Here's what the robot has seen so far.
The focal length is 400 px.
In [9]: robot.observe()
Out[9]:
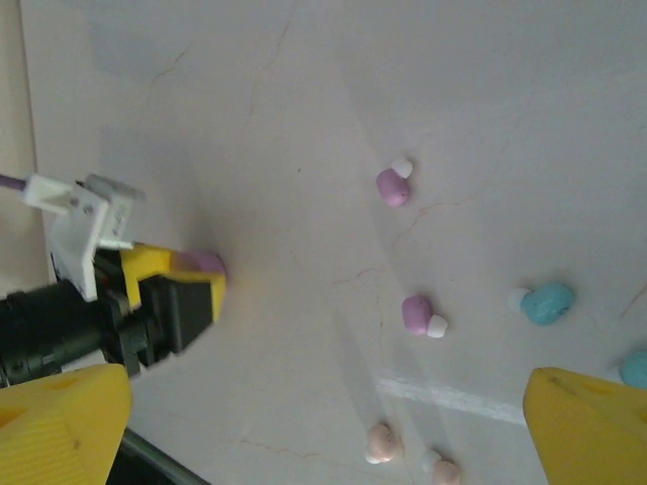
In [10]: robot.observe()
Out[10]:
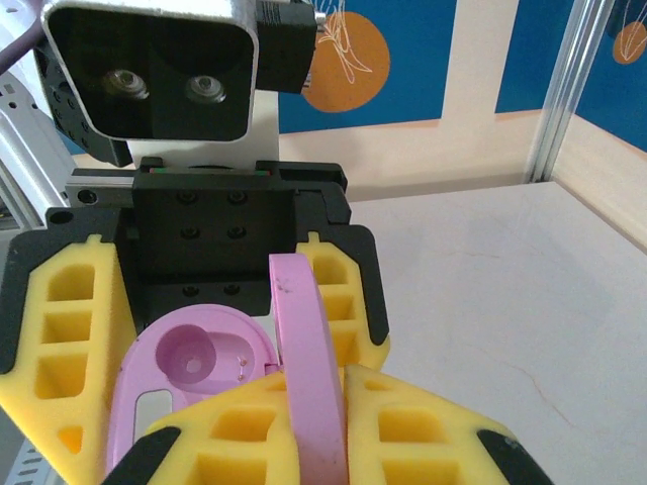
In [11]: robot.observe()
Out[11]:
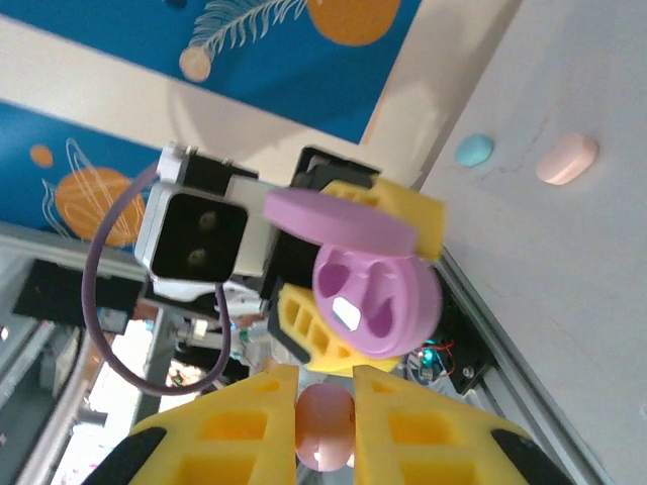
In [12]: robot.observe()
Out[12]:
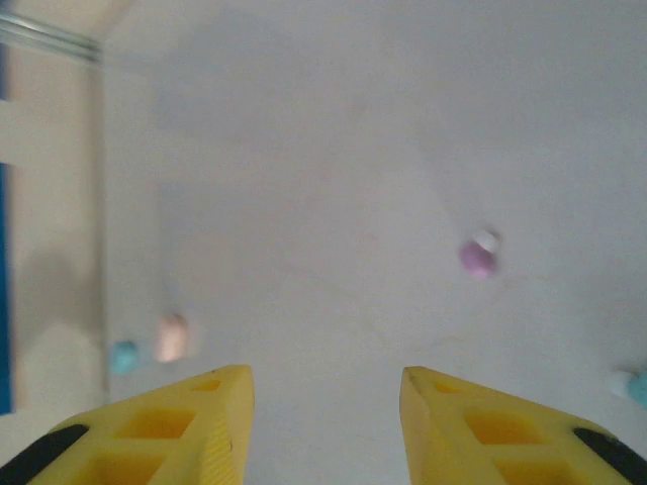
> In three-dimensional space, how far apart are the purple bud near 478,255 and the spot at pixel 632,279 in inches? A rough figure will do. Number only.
3
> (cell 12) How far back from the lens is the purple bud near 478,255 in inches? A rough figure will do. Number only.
9
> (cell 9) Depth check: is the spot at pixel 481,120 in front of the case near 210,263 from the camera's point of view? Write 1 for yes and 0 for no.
1
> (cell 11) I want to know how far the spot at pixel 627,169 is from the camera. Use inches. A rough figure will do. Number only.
14
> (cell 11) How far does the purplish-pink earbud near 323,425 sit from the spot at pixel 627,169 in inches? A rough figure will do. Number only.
17
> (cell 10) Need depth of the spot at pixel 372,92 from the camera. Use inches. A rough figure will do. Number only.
28
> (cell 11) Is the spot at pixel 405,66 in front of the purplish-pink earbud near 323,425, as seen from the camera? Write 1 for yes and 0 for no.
0
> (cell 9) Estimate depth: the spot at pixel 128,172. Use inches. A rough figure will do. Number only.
18
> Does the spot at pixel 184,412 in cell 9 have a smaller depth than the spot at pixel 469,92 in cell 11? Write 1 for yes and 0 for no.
1
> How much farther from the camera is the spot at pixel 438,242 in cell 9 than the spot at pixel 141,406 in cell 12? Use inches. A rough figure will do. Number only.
6
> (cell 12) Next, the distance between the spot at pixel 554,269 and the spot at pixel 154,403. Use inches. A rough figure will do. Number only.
8
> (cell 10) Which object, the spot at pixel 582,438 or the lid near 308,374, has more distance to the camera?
spot at pixel 582,438
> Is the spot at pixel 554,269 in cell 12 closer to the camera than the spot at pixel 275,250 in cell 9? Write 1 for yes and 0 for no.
1
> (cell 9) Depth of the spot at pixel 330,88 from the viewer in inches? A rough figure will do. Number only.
10
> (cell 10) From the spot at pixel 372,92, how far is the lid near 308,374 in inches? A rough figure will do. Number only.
28
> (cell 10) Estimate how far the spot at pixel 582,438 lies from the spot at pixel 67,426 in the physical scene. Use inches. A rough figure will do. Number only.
19
